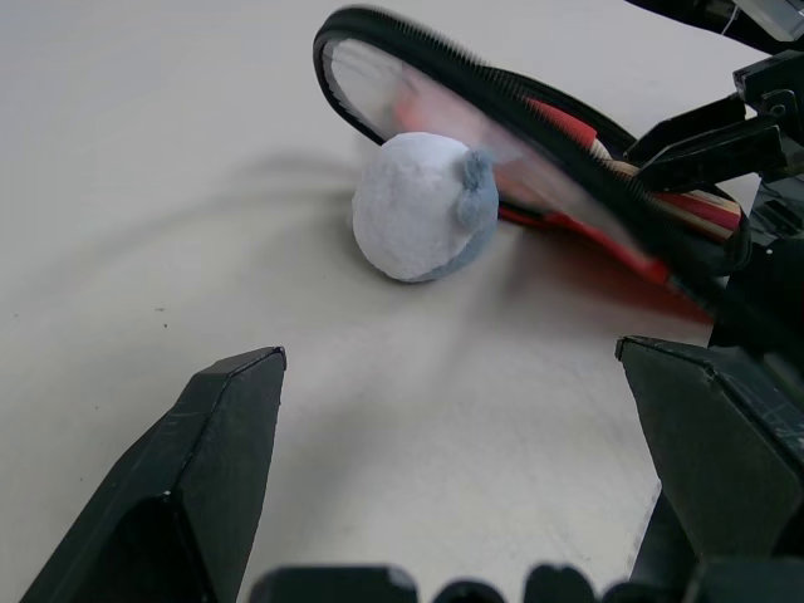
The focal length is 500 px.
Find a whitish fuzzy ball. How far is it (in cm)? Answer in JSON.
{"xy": [417, 205], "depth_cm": 19.6}
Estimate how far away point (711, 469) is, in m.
0.072
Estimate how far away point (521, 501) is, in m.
0.177
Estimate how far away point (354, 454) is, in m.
0.177
